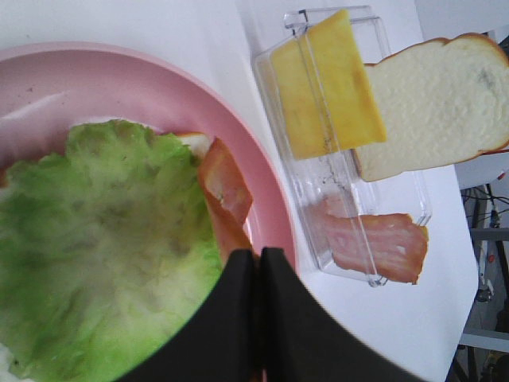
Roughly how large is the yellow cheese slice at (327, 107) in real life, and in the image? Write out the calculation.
Physical span ~ 7.7 cm
Opposite edges: (304, 33), (341, 149)
Span in the image = sqrt((341 - 304)**2 + (149 - 33)**2) = 122 px
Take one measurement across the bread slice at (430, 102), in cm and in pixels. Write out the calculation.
Physical span ~ 10.0 cm
Opposite edges: (418, 44), (444, 165)
Span in the image = sqrt((444 - 418)**2 + (165 - 44)**2) = 124 px
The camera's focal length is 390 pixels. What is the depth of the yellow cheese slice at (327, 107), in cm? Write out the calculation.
Distance from the camera = focal length * physical span / span in the image = 390 * 7.7 / 122 = 24.6 cm
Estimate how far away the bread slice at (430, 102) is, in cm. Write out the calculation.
Distance from the camera = focal length * physical span / span in the image = 390 * 10.0 / 124 = 31.5 cm
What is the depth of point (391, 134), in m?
0.342
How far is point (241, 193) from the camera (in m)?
0.204
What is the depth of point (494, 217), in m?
3.229
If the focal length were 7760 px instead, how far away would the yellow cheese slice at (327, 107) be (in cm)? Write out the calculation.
Distance from the camera = focal length * physical span / span in the image = 7760 * 7.7 / 122 = 489.8 cm
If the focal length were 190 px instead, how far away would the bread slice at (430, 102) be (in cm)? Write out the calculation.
Distance from the camera = focal length * physical span / span in the image = 190 * 10.0 / 124 = 15.3 cm
